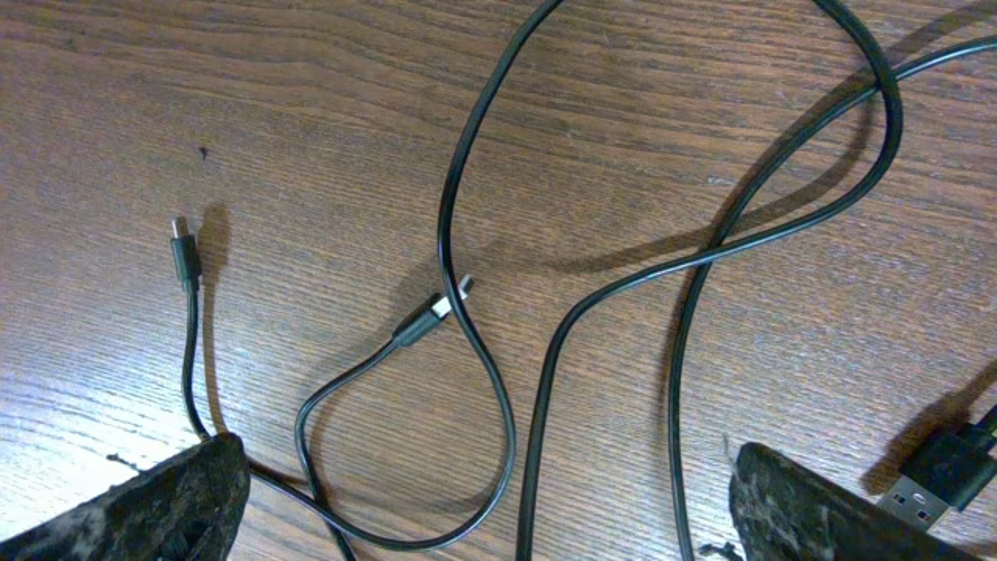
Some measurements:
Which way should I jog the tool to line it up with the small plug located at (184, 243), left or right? Left, as far as I can tell.
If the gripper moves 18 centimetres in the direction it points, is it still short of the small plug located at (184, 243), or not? No.
